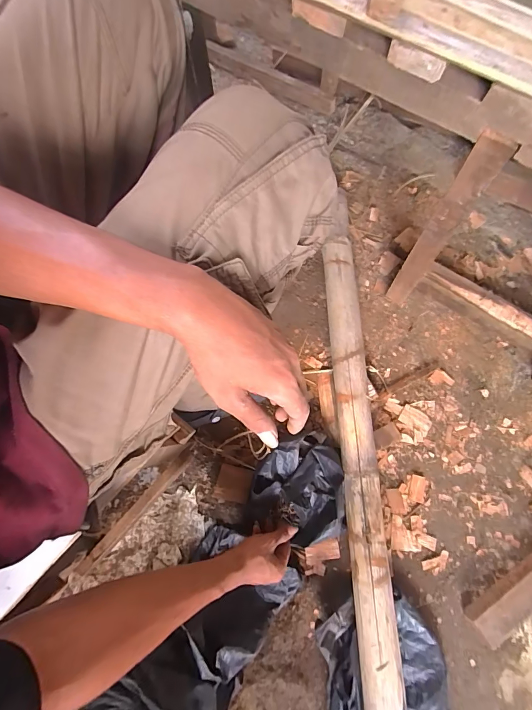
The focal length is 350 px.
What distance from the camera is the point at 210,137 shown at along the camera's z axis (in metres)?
0.29

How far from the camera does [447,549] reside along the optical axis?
58.8cm

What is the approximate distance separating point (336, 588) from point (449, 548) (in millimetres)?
211

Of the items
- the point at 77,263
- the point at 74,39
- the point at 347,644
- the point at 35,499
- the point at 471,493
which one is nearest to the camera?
the point at 77,263

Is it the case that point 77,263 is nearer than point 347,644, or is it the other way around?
point 77,263

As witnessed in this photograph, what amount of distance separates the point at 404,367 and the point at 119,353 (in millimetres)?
562

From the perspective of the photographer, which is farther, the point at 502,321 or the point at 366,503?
the point at 502,321

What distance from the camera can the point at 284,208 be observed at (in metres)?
0.30

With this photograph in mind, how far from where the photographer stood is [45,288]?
0.25 m

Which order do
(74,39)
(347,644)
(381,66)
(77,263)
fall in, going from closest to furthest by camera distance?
(77,263) → (74,39) → (381,66) → (347,644)

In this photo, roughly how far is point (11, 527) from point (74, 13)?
41.3cm

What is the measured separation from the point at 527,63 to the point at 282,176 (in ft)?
0.80

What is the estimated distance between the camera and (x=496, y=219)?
77.6cm

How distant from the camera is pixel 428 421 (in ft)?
2.13

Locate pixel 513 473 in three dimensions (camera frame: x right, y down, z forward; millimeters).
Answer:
(462, 221, 618)

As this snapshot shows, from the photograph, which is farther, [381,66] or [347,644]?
[347,644]

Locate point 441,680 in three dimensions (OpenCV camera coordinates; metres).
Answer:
(0.267, 0.495, 0.503)

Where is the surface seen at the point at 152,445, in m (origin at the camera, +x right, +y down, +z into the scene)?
(-0.122, 0.099, 0.383)

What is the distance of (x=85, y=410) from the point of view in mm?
286

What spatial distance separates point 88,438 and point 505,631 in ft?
2.20

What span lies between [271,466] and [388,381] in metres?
0.28

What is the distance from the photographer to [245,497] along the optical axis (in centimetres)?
63.5

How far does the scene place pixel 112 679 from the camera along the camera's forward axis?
307 millimetres
